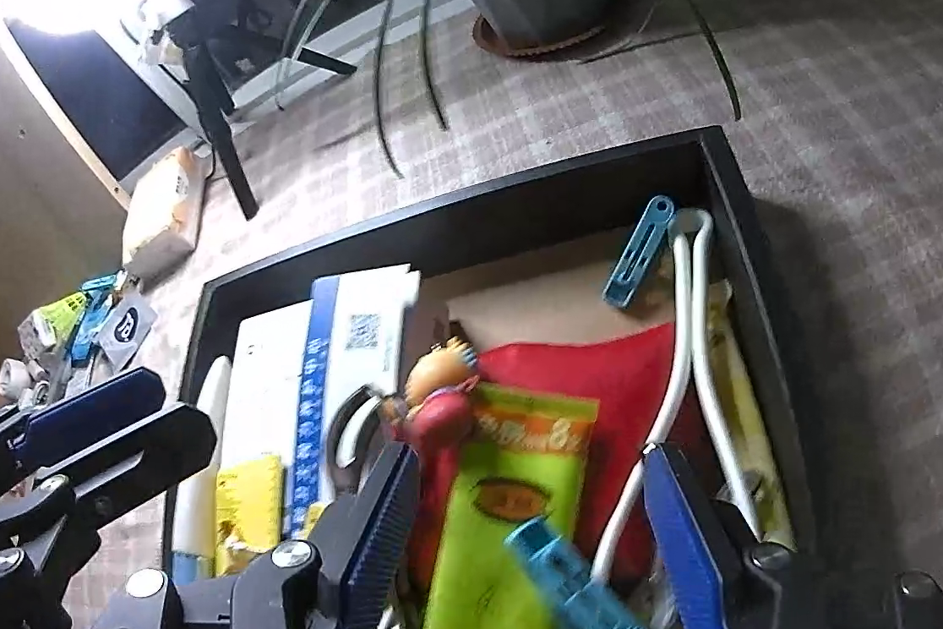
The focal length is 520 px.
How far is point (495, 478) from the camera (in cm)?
16.8
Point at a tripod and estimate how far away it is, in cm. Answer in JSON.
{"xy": [214, 102], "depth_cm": 35.6}
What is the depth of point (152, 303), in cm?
39.9
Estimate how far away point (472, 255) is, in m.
0.279
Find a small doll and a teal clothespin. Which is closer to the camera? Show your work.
Small doll: pixel (435, 389), depth ≈ 18.3 cm
Teal clothespin: pixel (642, 254), depth ≈ 23.6 cm
Compare the depths: 18.3 < 23.6
Answer: small doll
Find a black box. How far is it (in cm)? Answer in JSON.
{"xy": [460, 207], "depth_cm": 25.3}
